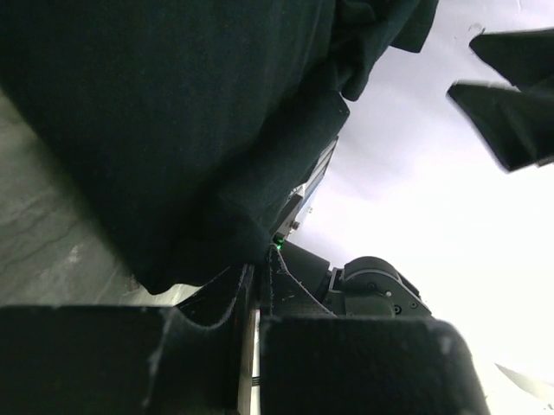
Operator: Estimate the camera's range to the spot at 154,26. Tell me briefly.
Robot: The depth is 7.6 centimetres.
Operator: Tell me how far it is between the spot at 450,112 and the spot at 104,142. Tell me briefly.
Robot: 48.5 centimetres
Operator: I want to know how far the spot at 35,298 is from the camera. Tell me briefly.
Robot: The camera is 8.2 centimetres from the spot at 35,298.
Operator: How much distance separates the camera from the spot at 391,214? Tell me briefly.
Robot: The spot at 391,214 sits about 56.7 centimetres away.
